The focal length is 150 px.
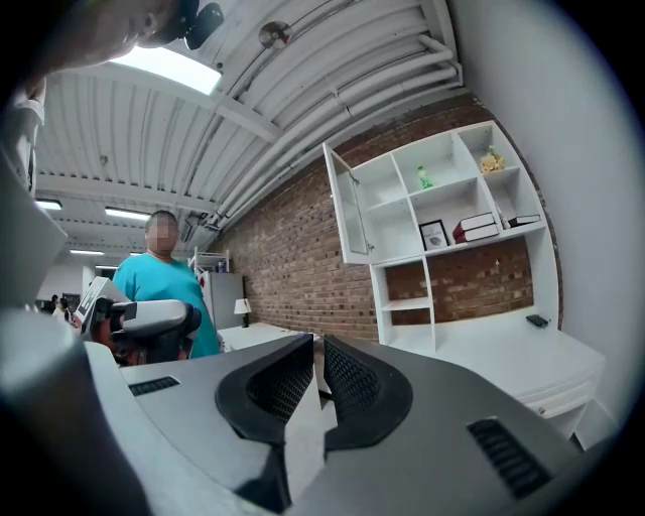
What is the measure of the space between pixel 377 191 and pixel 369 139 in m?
0.64

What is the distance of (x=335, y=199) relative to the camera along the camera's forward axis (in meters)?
0.65

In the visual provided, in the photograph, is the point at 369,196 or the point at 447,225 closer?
the point at 447,225

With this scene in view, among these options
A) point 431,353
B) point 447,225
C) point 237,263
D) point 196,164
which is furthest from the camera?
point 237,263

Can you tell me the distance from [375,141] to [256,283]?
223.3cm

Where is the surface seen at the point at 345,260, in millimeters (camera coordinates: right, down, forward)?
(103, 7, 604)

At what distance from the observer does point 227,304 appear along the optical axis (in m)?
1.97

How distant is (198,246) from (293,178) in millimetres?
3881

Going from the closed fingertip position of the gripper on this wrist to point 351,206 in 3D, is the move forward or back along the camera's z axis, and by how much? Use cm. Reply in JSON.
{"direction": "forward", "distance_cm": 65.7}

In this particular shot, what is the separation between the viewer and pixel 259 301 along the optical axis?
2.03m

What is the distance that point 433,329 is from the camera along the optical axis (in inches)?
24.16

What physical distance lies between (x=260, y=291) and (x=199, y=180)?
6.702 feet

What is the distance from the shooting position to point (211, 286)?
184.9 centimetres

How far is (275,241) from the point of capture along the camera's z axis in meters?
1.88

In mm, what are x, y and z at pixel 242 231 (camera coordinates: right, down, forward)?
(-1363, -489, 2507)

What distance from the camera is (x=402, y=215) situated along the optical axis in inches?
36.75

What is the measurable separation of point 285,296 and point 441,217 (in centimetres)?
162.9

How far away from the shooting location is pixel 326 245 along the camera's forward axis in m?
1.40

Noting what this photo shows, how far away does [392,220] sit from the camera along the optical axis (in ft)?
3.20

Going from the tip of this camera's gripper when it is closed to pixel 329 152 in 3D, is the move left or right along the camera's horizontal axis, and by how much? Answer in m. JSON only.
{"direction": "right", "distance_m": 0.058}

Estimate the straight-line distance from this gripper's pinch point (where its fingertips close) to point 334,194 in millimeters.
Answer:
650

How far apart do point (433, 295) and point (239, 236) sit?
288.5cm

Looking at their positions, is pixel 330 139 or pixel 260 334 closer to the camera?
pixel 330 139

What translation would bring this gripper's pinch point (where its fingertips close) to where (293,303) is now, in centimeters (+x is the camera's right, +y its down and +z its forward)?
(-27.3, 43.9, 150.7)

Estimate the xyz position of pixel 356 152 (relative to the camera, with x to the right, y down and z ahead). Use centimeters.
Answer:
(35.2, -101.7, 126.3)

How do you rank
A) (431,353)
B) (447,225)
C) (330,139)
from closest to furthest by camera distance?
1. (431,353)
2. (447,225)
3. (330,139)

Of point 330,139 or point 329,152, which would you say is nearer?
point 329,152
